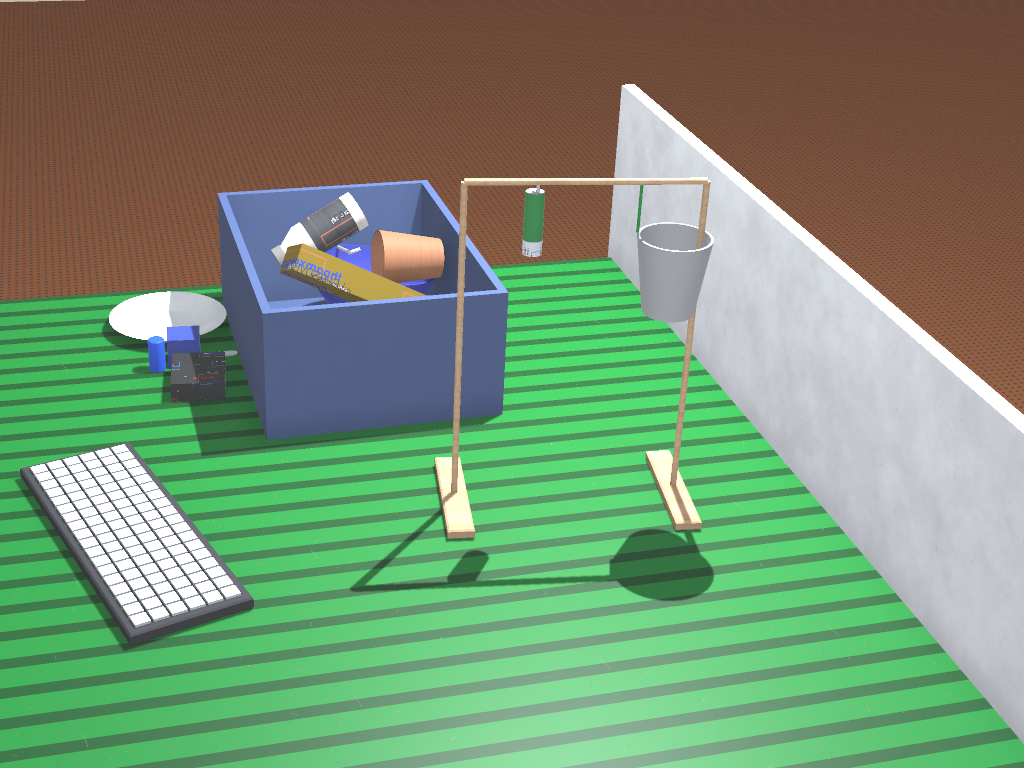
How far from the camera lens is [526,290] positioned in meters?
2.260

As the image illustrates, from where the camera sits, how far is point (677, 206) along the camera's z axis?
6.894ft

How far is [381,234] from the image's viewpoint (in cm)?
201.2

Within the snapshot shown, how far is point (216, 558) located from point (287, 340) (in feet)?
1.014

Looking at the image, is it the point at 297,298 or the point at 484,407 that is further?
the point at 297,298

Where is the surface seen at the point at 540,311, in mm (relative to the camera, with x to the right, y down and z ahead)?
(42, -106, 2197)

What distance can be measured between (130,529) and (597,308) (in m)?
0.843

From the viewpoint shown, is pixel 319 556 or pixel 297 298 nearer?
pixel 319 556

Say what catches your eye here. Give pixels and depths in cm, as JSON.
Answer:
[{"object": "bottle", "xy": [325, 227], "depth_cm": 201.0}, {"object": "box", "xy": [339, 276], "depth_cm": 187.7}]

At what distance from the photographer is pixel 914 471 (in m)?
1.549

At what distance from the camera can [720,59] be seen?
19.009 ft

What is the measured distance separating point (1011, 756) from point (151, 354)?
1158 mm

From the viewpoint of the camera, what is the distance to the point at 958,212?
4.435 metres

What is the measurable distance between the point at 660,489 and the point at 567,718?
0.420 meters

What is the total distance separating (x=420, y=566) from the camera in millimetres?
1612

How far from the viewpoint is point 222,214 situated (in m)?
2.055

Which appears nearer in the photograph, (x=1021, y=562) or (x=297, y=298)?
(x=1021, y=562)

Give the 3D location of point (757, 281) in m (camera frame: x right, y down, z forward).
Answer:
(0.305, -0.127, 1.872)
